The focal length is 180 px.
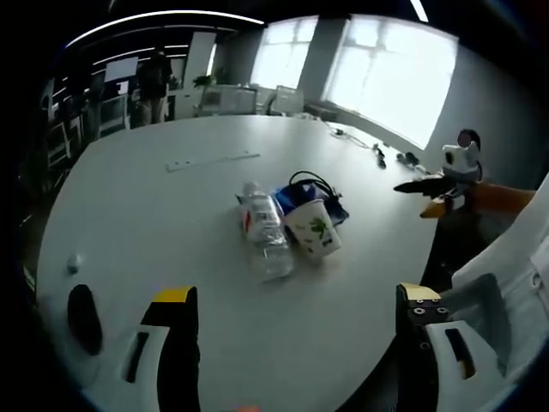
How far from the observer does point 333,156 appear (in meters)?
0.73

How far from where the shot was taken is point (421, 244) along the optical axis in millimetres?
403

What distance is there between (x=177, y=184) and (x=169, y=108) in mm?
2809

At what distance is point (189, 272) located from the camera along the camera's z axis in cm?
21.7

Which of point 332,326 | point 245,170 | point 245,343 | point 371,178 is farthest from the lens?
point 371,178

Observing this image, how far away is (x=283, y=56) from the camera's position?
2710mm

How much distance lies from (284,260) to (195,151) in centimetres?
46.2

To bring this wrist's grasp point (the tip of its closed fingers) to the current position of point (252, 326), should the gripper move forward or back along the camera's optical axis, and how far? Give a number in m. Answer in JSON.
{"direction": "forward", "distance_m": 0.062}

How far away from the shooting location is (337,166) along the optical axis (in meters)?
0.64

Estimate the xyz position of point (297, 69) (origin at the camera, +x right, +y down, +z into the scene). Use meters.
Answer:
(0.104, -2.632, 2.644)

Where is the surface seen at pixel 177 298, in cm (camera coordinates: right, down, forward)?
(-6.3, 4.8, 7.8)

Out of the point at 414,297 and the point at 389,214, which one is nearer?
the point at 414,297

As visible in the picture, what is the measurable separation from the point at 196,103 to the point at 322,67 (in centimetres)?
202.1

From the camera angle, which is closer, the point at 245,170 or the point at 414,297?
the point at 414,297

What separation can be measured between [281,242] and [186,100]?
299.2 centimetres

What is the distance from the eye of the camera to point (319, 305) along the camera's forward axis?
9.03 inches

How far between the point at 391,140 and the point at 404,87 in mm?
763

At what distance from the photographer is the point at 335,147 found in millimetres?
861

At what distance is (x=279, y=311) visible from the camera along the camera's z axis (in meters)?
0.21

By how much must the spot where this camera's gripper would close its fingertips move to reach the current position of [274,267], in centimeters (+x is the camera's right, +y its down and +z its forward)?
(-2.1, 2.4, 11.0)

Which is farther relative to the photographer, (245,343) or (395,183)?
(395,183)

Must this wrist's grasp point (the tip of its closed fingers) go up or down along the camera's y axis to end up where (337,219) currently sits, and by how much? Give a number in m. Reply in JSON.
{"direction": "up", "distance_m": 0.035}

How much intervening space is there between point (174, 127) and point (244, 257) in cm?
76.1

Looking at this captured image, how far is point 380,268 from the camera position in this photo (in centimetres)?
30.9

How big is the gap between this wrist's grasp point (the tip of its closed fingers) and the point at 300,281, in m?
0.14

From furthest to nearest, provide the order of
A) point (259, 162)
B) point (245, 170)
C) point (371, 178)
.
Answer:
point (371, 178)
point (259, 162)
point (245, 170)

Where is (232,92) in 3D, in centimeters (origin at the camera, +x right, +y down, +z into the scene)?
(-66.7, -135.4, 167.2)
